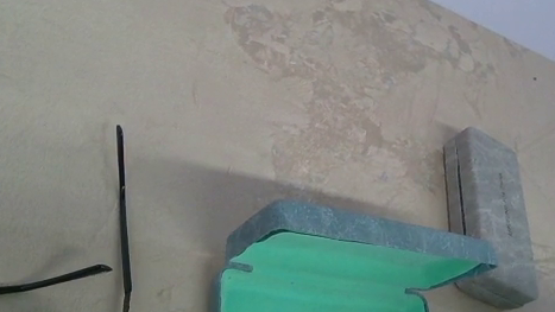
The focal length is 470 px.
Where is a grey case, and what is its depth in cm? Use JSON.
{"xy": [485, 197], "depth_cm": 39.7}
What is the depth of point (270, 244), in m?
0.244
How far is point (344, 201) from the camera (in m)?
0.364
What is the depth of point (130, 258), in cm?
26.4
